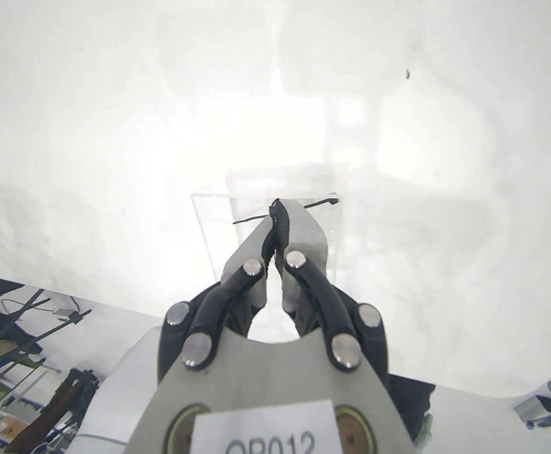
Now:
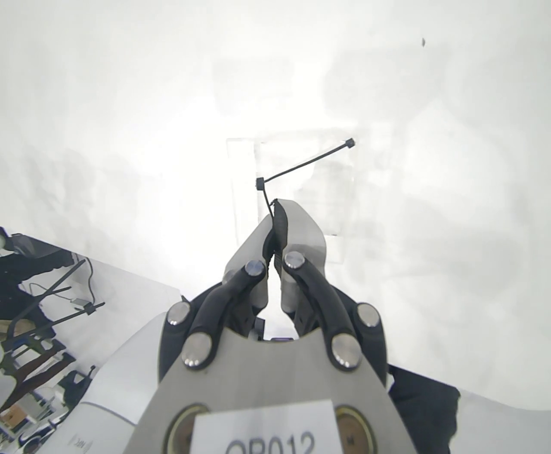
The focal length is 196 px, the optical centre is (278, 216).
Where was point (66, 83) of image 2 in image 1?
out of view
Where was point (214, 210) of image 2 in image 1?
[189, 244]
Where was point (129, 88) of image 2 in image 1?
[62, 115]
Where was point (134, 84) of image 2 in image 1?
[67, 111]
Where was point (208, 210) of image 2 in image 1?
[183, 244]
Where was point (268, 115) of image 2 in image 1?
[235, 147]
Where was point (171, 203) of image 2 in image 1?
[140, 237]
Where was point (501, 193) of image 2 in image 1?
[481, 223]
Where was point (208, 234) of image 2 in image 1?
[187, 267]
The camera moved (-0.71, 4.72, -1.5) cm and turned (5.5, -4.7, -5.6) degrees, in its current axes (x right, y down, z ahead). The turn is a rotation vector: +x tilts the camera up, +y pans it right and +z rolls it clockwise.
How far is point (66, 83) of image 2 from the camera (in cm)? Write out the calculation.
Same point in image 1: out of view, so can't triangulate
Estimated depth ≈ 22.2 cm
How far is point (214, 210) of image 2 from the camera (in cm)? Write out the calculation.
Same point in image 1: (189, 244)
Lens distortion: small
Corrected for the turn = (189, 244) rotated by (-5.5, 4.7, 5.6) degrees = (203, 254)
Parallax in y = 254 - 210 = 44 px
Pixels from centre = 254 - 216 = 38 px
Depth = (focal length × move down - pixels from centre × move ahead) / parallax = (196 × 4.72 - 38 × (-1.5)) / 44 = (925.12 - (-57)) / 44 = 982.12 / 44 = 22.3 cm
